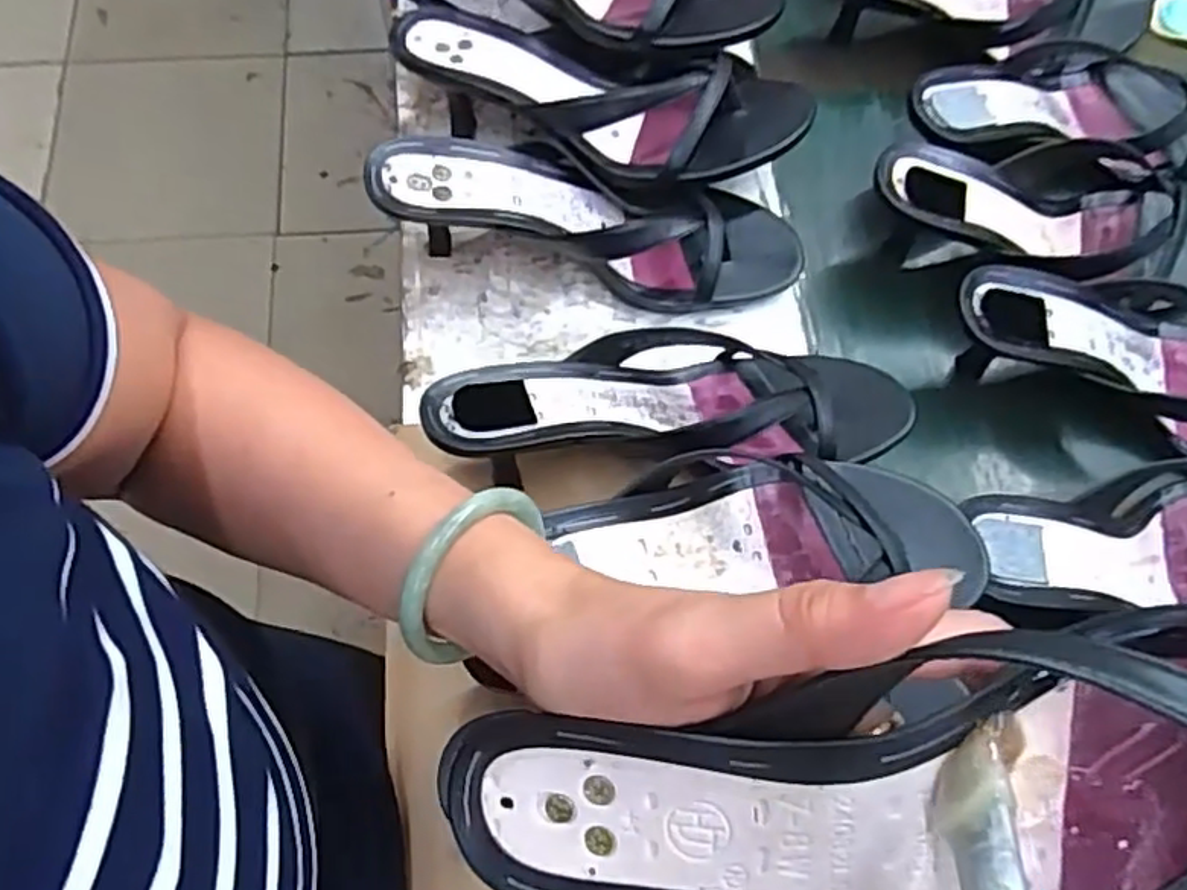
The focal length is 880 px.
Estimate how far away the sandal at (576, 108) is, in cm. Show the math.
Endpoints: (393, 55), (812, 122)
Actual span ≈ 24.2 cm
Span in pixels = √((812 − 393)² + (122 − 55)²) = 424 px
Distance = focal length × actual span ÷ span in pixels = 880 × 24.2 ÷ 424 = 50.2 cm
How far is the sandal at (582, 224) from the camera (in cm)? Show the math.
Endpoints: (366, 182), (801, 276)
Actual span ≈ 24.9 cm
Span in pixels = √((801 − 366)² + (276 − 182)²) = 445 px
Distance = focal length × actual span ÷ span in pixels = 880 × 24.9 ÷ 445 = 49.2 cm
